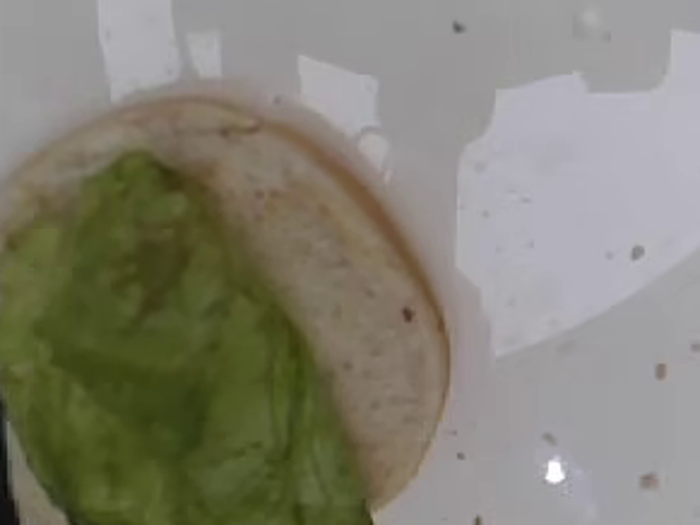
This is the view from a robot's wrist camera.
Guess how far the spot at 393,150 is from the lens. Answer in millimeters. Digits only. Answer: 207
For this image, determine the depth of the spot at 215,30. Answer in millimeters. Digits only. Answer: 201
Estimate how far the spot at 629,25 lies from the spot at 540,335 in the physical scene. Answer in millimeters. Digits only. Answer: 61
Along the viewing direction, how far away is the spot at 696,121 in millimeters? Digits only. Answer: 201
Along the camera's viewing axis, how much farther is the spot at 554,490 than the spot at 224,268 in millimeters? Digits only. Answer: 42
